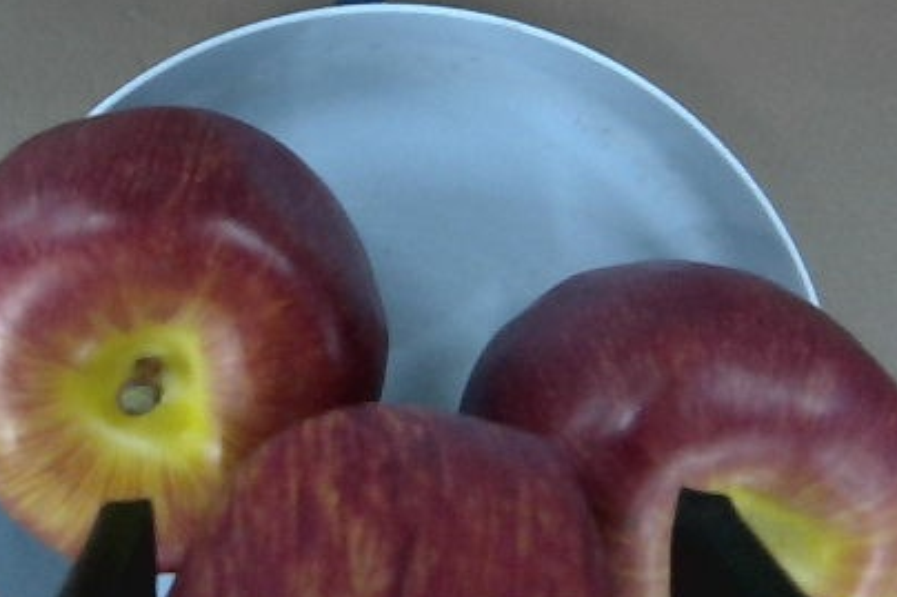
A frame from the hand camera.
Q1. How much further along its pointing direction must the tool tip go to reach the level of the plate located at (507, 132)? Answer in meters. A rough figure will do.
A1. About 0.06 m.

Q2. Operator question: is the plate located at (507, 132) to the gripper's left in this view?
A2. nope

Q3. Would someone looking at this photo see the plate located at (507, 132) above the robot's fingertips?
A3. Yep.

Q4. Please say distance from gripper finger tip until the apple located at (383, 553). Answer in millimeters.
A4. 45 mm in a straight line.

